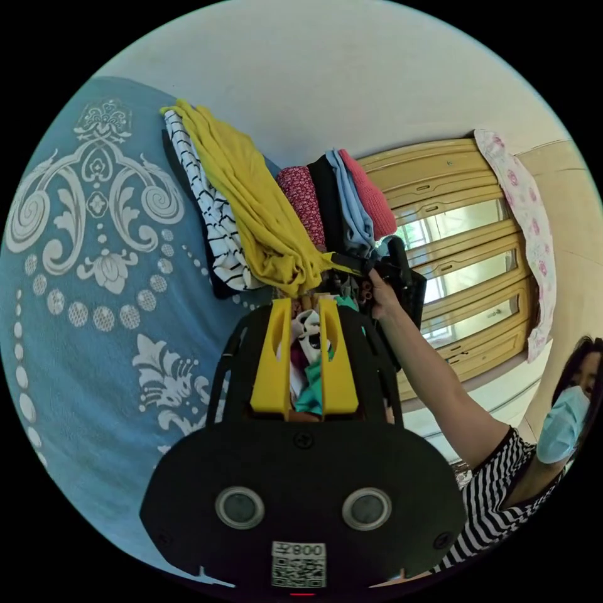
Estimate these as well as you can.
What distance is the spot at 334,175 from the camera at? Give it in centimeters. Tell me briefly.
The distance from the camera to the spot at 334,175 is 61.7 centimeters.
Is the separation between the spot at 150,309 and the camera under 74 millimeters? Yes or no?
No.
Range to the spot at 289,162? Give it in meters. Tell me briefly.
The range from the camera to the spot at 289,162 is 0.740 meters.
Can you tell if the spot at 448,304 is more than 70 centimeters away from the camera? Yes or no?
Yes.
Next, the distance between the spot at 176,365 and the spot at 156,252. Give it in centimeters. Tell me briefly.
The spot at 156,252 lies at a distance from the spot at 176,365 of about 11.4 centimeters.
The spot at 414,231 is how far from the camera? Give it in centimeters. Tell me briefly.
The range from the camera to the spot at 414,231 is 109.3 centimeters.
